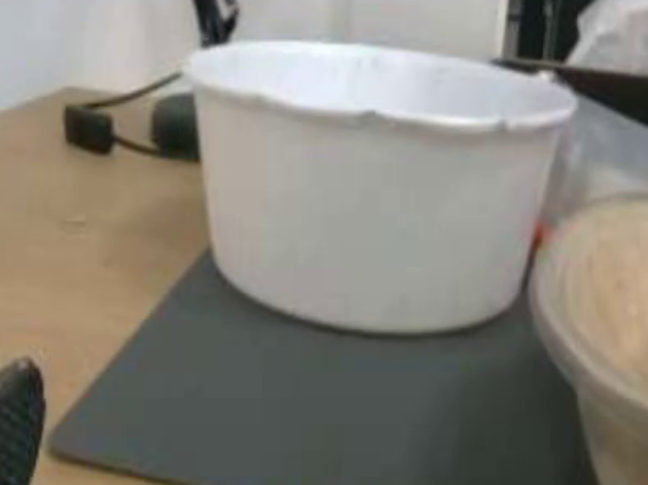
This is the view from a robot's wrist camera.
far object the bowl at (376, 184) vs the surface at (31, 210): surface at (31, 210)
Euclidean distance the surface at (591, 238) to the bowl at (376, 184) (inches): 4.0
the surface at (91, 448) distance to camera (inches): 12.4
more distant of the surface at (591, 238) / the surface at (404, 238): surface at (404, 238)
